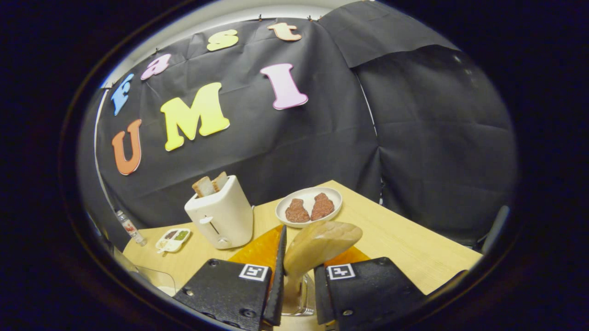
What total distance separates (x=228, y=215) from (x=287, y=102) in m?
0.57

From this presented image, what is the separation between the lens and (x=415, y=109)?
47.2 cm

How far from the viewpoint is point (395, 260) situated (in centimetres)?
15.8

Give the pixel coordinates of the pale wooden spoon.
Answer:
[317,246]

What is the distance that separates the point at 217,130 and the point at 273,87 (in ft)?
1.11

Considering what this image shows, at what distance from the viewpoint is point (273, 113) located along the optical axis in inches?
24.03

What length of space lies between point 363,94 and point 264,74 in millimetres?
566

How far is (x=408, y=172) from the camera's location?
622 mm

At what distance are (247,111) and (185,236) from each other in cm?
61.7

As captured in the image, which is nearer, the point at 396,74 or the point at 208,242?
the point at 208,242

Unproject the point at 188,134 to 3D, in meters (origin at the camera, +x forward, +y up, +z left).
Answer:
(0.527, 0.171, 0.488)

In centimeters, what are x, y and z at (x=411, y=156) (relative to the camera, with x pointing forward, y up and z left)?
(58.4, 6.7, -57.8)

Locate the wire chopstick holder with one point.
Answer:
[301, 299]

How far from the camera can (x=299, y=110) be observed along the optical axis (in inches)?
24.98

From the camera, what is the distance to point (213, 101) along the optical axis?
54.3cm

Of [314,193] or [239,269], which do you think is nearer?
[239,269]

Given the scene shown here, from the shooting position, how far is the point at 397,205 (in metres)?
0.73

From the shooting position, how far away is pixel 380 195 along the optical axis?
829 mm

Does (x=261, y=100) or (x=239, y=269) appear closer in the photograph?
(x=239, y=269)
